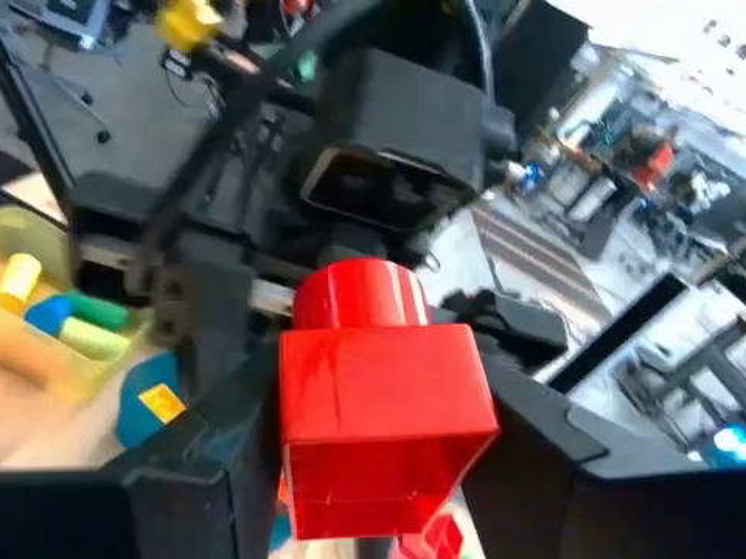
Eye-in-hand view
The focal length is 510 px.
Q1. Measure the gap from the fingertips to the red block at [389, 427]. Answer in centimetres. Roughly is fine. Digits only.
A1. 4

